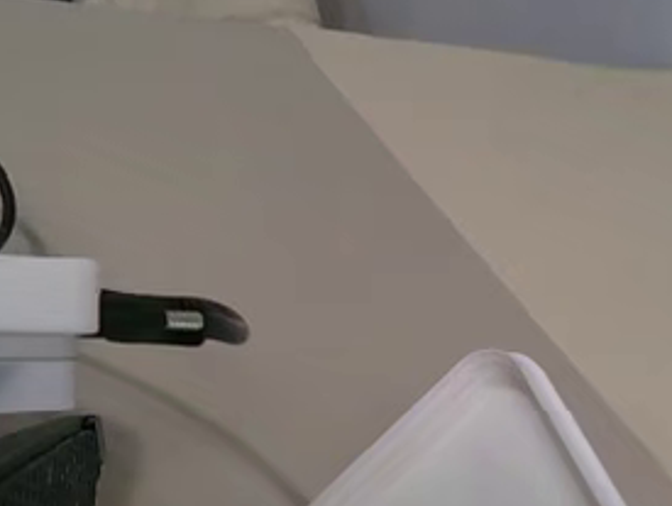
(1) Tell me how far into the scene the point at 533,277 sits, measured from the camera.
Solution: The range from the camera to the point at 533,277 is 20.2 inches.
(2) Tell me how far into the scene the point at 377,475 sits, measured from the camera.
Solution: The range from the camera to the point at 377,475 is 10.0 inches.
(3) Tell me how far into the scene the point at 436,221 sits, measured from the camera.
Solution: The range from the camera to the point at 436,221 is 21.1 inches.
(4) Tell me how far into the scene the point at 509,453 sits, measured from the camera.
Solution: The range from the camera to the point at 509,453 is 9.0 inches.
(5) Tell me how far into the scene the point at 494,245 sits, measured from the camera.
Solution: The range from the camera to the point at 494,245 is 21.0 inches.
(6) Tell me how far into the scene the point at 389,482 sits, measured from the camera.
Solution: The range from the camera to the point at 389,482 is 9.9 inches.
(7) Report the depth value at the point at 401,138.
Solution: The distance between the lens and the point at 401,138 is 24.7 inches.
